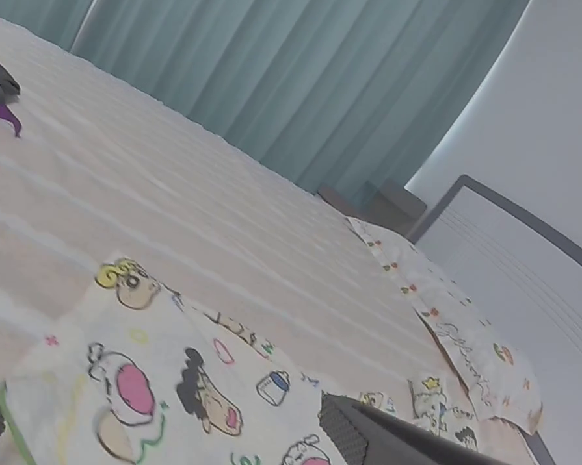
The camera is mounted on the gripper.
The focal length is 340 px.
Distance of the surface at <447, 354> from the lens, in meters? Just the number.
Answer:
0.722
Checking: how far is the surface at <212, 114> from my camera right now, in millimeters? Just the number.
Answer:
1361
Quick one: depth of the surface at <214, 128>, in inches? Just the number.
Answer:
54.7
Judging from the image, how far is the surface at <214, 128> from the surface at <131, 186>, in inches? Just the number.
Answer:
43.7
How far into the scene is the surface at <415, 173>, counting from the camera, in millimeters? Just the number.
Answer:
1764
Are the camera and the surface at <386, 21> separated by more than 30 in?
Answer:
Yes.
